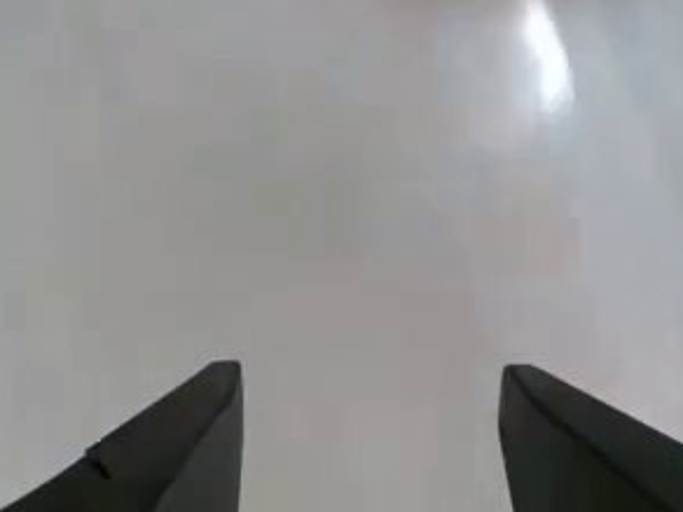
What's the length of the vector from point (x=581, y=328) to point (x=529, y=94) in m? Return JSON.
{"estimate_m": 0.077}
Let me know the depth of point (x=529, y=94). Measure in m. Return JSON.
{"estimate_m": 0.249}
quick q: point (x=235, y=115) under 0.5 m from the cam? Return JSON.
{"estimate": true}
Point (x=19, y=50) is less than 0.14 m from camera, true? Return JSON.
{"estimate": false}
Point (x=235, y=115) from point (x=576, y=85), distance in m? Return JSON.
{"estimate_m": 0.111}
